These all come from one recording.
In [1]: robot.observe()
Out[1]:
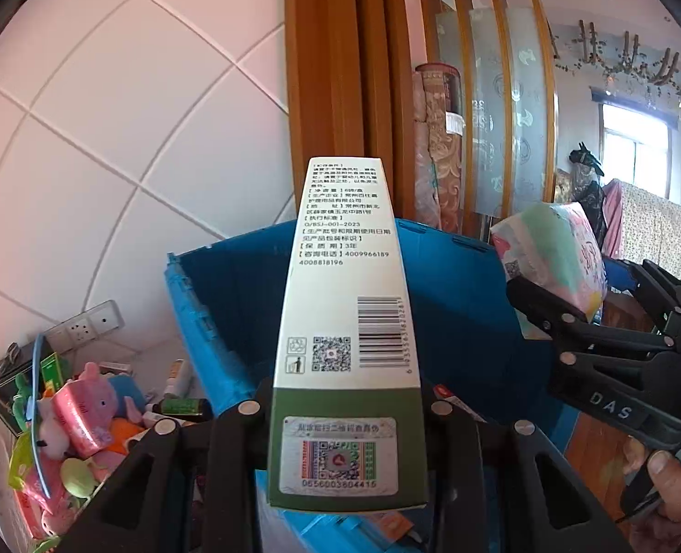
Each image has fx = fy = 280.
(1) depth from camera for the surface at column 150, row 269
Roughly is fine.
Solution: Approx. 63 cm.
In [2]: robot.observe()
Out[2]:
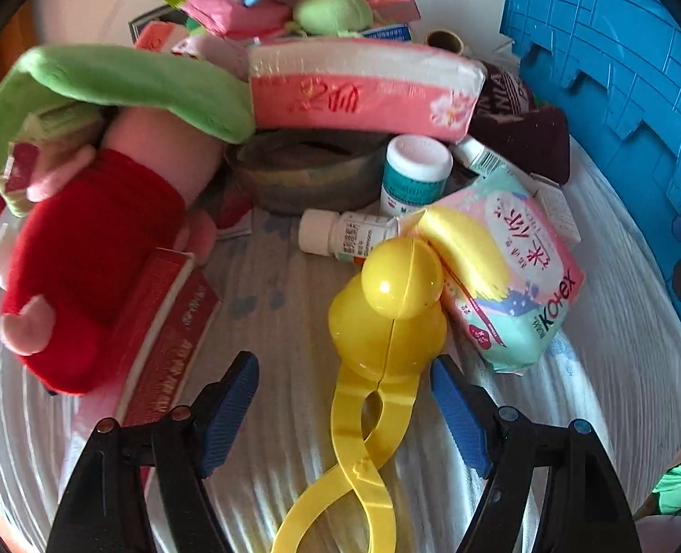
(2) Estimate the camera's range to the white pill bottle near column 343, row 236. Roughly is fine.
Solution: Approx. 15 cm.
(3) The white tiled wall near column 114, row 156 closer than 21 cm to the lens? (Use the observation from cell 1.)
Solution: No.
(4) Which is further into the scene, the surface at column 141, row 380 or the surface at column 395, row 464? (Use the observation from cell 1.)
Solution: The surface at column 141, row 380.
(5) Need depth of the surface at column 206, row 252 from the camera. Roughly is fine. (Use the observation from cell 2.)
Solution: Approx. 16 cm.
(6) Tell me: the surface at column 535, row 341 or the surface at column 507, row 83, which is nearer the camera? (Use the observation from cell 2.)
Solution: The surface at column 535, row 341.
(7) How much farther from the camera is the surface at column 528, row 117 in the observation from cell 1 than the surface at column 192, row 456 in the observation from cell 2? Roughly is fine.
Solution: 79 cm.
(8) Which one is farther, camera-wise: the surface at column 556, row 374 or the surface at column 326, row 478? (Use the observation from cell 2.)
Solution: The surface at column 556, row 374.
